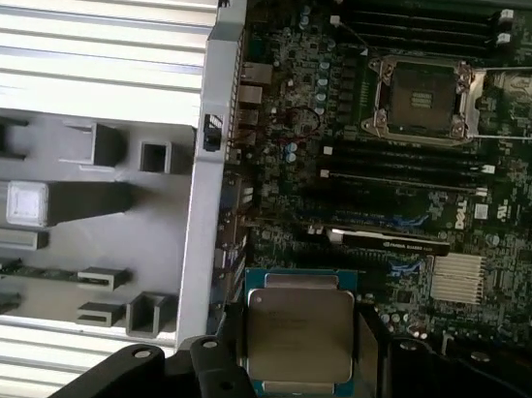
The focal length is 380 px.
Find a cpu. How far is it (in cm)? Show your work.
Position in the image: (298, 335)
Edge pixels: (297, 393), (301, 270)
Size in pixels = √((301 - 297)² + (393 - 270)²) = 123 px
True size ≈ 5.0 cm
Depth = focal length · true size / size in pixels = 380 · 5.0 / 123 = 15.4 cm
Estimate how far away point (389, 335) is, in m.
0.13
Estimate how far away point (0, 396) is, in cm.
40.2
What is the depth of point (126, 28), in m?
0.38
